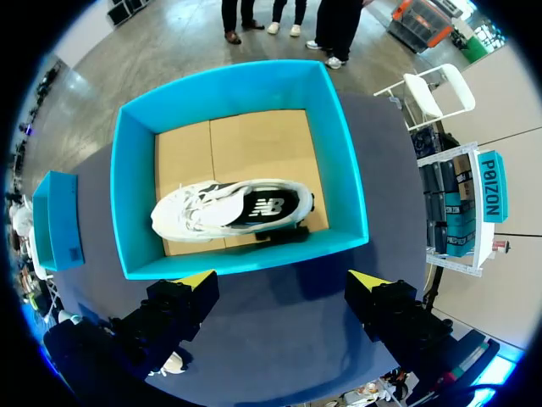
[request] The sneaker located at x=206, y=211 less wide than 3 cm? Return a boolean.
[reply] false
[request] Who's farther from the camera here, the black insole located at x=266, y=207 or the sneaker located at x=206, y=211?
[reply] the black insole
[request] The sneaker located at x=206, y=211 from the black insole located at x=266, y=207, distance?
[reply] roughly 10.1 cm
